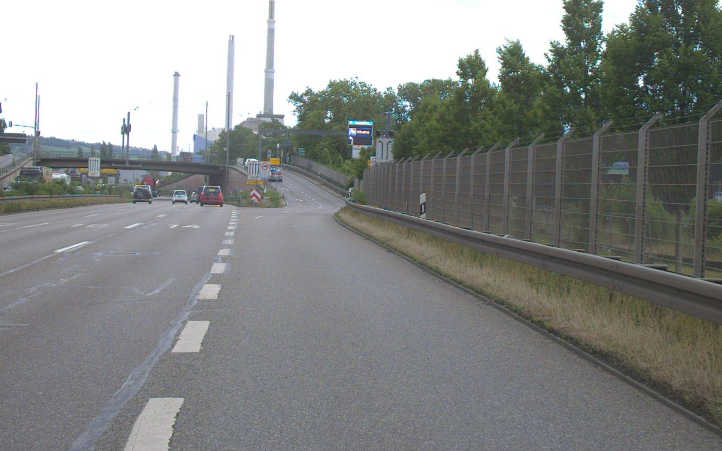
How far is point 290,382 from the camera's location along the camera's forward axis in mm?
11999

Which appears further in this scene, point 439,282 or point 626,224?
point 439,282

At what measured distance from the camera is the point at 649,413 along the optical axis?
10.5 meters

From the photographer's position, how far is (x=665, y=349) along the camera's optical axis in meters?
12.6

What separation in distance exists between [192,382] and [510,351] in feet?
11.4

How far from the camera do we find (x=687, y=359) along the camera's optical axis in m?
11.9

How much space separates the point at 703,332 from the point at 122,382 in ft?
15.7

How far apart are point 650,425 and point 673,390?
941mm

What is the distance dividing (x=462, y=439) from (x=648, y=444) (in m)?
1.10

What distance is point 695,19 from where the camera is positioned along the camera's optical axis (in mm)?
28532

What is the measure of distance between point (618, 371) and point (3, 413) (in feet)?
16.1

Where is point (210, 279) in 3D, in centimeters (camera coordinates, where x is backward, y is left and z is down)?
(-2449, 238, 84)

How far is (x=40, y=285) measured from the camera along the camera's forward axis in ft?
73.4

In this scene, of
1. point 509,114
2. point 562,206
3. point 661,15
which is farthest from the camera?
point 509,114

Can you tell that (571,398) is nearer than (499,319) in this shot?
Yes

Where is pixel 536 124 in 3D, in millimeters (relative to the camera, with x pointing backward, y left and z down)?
(-43408, -4920, -2800)

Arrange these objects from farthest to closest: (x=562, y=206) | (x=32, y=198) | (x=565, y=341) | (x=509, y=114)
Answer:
1. (x=32, y=198)
2. (x=509, y=114)
3. (x=562, y=206)
4. (x=565, y=341)

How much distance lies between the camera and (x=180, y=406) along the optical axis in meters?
10.7

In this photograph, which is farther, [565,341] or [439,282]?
[439,282]

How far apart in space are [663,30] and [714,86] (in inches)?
55.6

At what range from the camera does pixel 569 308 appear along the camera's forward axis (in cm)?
1697

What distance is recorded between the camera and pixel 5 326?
16.1 m

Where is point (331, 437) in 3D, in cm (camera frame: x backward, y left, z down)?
(-949, 18, 129)
